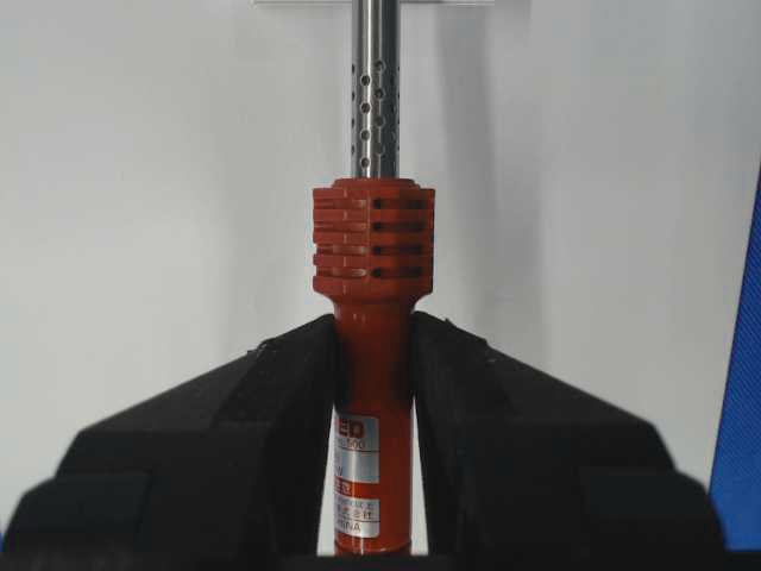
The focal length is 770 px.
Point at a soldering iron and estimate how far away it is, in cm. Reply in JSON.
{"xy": [371, 357], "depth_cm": 15.2}
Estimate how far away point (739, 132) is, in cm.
21.8
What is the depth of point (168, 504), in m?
0.073
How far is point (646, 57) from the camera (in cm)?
20.6
